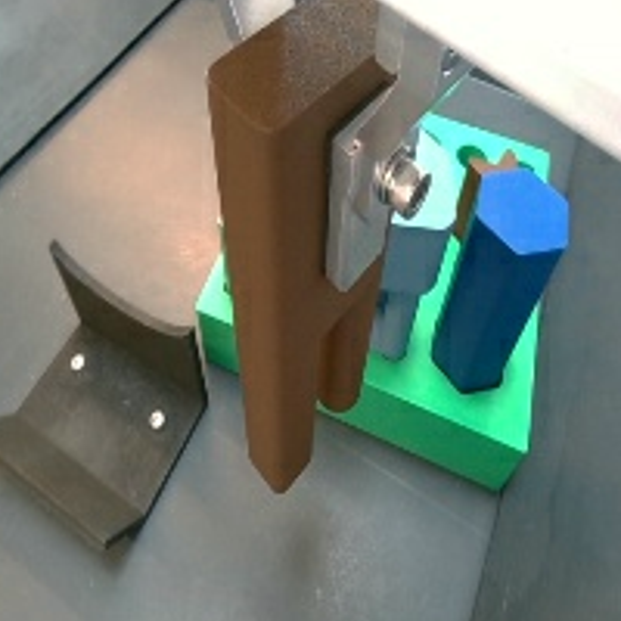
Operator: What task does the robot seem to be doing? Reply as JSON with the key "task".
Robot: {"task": "handling a brown pronged piece near a base that holds other pieces, perhaps to insert or remove it"}
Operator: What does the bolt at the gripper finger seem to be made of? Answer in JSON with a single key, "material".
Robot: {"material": "metal"}
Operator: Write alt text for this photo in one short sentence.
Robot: A robot's wrist camera looks down at a brown two-pronged piece in a metal gripper, above a green base holding other parts.
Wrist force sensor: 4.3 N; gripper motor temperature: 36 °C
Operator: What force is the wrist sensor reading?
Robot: 4.3 N
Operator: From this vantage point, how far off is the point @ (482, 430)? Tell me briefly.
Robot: Close to 12.2 in.
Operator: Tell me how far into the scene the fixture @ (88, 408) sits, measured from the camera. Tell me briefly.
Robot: Maybe 13.8 in.
